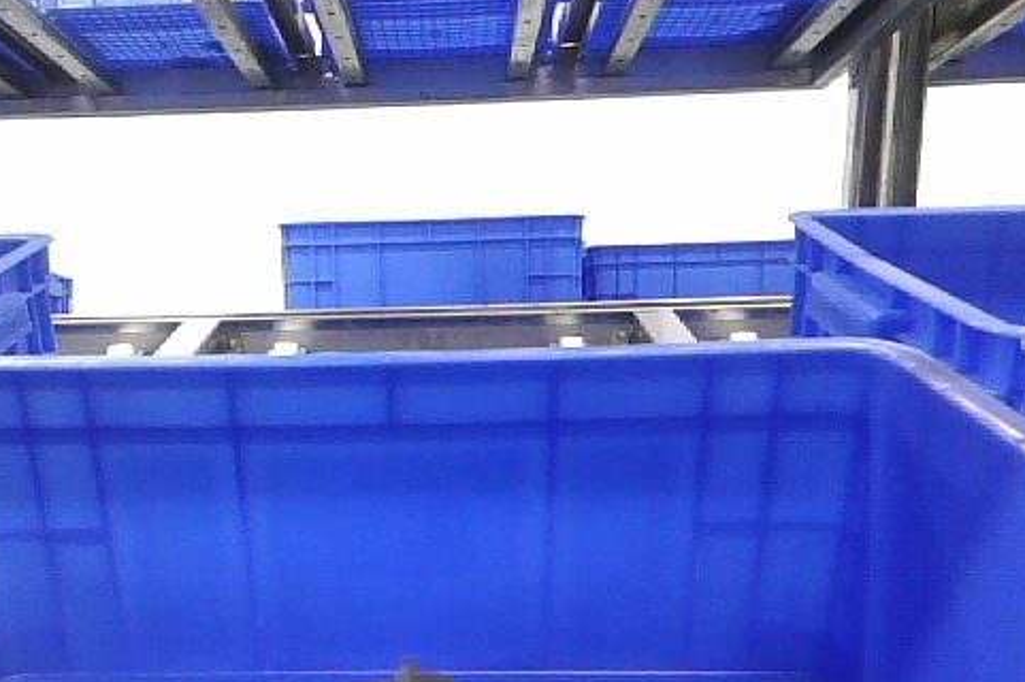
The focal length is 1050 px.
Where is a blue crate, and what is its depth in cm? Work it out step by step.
Location: (516, 256)
Endpoints: (285, 266), (581, 258)
Span in the image = √((581 - 285)² + (266 - 258)²) = 296 px
Actual span ≈ 42.5 cm
Depth = focal length × actual span / span in the image = 1050 × 42.5 / 296 = 150.8 cm
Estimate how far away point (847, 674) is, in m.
0.467
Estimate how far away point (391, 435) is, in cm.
46.0
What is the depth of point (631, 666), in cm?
49.8
